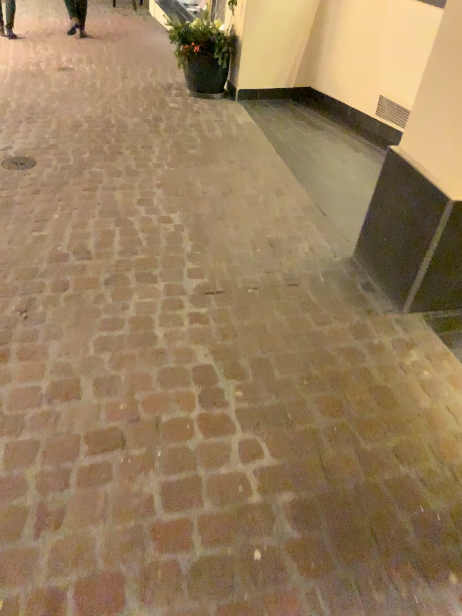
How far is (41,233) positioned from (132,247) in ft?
1.49

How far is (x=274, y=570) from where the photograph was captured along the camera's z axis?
118 cm

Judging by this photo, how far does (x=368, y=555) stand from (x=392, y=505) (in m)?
0.17

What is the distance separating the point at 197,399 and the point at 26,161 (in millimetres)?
2215

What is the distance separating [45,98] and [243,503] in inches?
157

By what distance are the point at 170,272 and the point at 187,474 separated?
1.02 meters

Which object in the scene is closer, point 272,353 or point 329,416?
point 329,416

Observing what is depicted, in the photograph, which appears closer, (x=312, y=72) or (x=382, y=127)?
(x=382, y=127)

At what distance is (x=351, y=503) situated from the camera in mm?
1345

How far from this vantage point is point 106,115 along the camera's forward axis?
3.99 meters

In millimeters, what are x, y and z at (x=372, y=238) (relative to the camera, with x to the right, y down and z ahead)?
(622, -275, 2234)

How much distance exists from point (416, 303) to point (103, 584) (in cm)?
151

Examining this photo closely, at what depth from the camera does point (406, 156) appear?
2002mm

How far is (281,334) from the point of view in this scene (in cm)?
189

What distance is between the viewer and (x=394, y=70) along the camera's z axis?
11.9ft

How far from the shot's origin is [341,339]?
6.24 feet

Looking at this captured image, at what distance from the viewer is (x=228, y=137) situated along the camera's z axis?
378cm

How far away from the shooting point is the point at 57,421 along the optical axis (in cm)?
149

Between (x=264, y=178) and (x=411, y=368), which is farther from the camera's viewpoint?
(x=264, y=178)

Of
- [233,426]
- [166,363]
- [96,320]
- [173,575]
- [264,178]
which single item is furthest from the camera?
[264,178]

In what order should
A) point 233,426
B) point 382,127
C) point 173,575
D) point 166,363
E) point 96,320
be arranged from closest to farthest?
point 173,575, point 233,426, point 166,363, point 96,320, point 382,127

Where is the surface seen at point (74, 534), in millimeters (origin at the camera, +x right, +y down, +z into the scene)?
(-366, 548, 1209)

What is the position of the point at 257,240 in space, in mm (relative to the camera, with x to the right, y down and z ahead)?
(133, -296, 2500)
